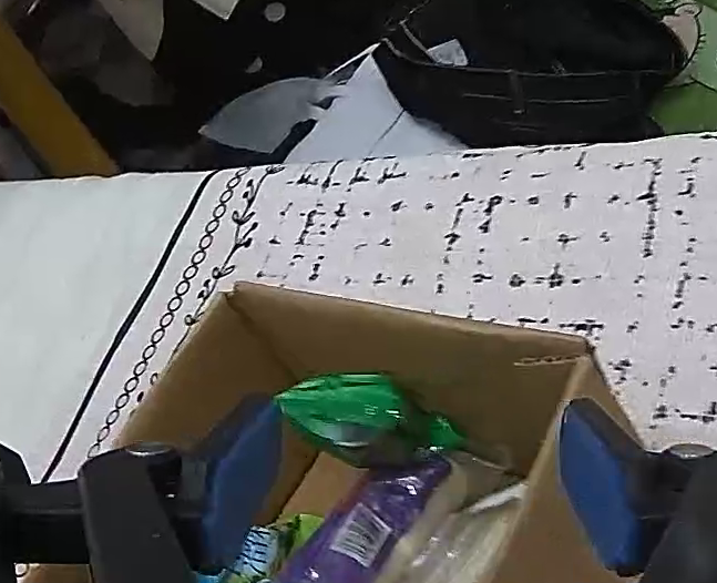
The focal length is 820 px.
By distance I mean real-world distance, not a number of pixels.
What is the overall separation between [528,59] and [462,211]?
0.65 meters

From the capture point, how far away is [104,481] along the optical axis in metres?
0.09

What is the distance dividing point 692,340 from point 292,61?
1.22 meters

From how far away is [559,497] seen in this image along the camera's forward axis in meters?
0.22

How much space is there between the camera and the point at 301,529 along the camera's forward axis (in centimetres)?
30.9

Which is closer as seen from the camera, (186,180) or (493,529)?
(493,529)

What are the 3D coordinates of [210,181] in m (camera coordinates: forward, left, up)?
(0.560, 0.102, 0.075)

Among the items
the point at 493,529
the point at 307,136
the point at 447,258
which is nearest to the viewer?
the point at 493,529

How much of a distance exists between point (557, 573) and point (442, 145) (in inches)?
33.75

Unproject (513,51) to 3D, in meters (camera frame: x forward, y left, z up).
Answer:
(0.996, -0.194, 0.300)

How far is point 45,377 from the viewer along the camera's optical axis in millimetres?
515

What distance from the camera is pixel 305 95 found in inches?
51.27

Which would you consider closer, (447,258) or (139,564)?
(139,564)

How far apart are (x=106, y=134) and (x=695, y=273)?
4.569 ft

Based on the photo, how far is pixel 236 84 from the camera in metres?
1.45

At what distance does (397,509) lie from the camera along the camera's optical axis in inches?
11.46

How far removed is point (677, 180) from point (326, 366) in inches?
7.26

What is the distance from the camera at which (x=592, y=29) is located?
1.02 m

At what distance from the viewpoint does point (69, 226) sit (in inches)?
24.38

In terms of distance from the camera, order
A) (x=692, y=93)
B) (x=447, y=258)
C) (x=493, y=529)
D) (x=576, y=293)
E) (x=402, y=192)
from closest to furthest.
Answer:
(x=493, y=529)
(x=576, y=293)
(x=447, y=258)
(x=402, y=192)
(x=692, y=93)

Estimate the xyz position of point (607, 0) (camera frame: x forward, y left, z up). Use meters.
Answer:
(1.060, -0.344, 0.401)

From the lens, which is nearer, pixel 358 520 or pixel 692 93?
pixel 358 520

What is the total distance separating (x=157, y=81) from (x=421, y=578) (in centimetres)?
133.9
